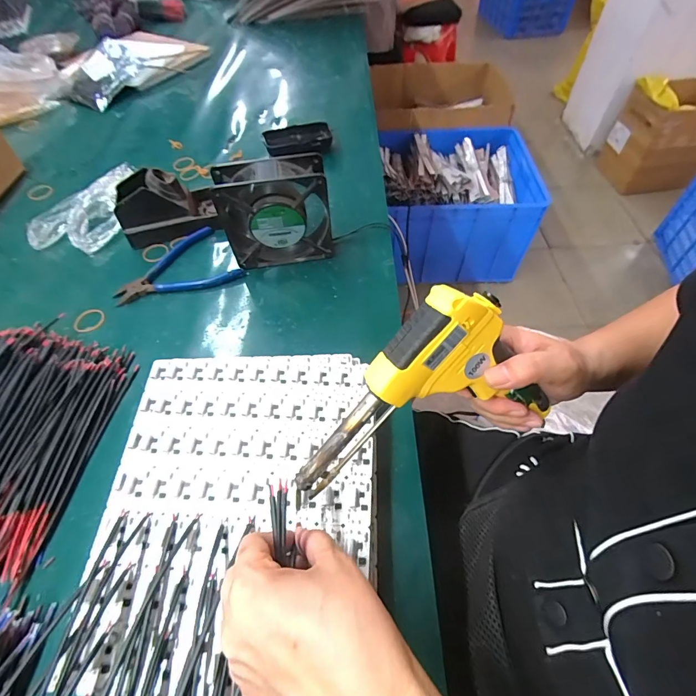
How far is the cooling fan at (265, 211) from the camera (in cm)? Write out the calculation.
Edge pixels: (218, 219), (329, 206)
Real span ~ 12.9 cm
Span in the image = sqrt((329 - 218)**2 + (219 - 206)**2) = 112 px
Focal length ~ 380 px
Distance from the camera = focal length * real span / span in the image = 380 * 12.9 / 112 = 43.8 cm
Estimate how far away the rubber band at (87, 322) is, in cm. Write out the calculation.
Edge pixels: (73, 327), (105, 314)
Real span ~ 4.1 cm
Span in the image = sqrt((105 - 73)**2 + (327 - 314)**2) = 35 px
Distance from the camera = focal length * real span / span in the image = 380 * 4.1 / 35 = 44.5 cm
